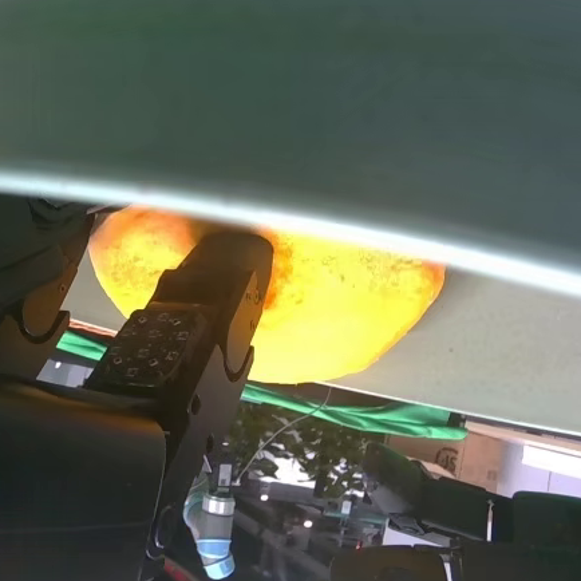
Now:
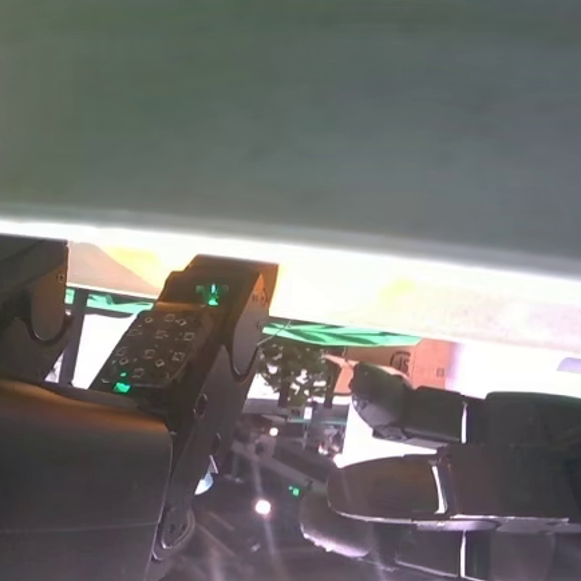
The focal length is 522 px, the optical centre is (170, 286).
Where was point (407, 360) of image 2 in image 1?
[454, 458]
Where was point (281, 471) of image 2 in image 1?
[315, 570]
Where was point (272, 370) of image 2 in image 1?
[309, 455]
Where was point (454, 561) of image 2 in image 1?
out of view
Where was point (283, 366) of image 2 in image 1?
[321, 452]
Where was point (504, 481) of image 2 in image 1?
[518, 570]
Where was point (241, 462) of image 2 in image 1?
[271, 554]
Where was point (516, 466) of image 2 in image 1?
[533, 555]
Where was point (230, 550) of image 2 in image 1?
out of view
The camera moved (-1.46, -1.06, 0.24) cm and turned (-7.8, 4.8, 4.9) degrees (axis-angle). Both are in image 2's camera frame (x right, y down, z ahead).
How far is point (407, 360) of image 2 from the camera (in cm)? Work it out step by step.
Same point in image 1: (454, 458)
Lens distortion: small
Without the rotation = (454, 458) rotated by (7.8, -4.8, -4.9) degrees = (402, 356)
Disparity in x = 402 - 407 = -5 px, too small to triangulate
Depth by eye ≈ 204.0 cm
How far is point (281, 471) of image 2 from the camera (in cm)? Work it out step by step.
Same point in image 1: (315, 570)
Lens distortion: small
Without the rotation = (315, 570) rotated by (7.8, -4.8, -4.9) degrees = (281, 469)
Disparity in y = 469 - 471 = -2 px, too small to triangulate
Depth by eye ≈ 565.0 cm
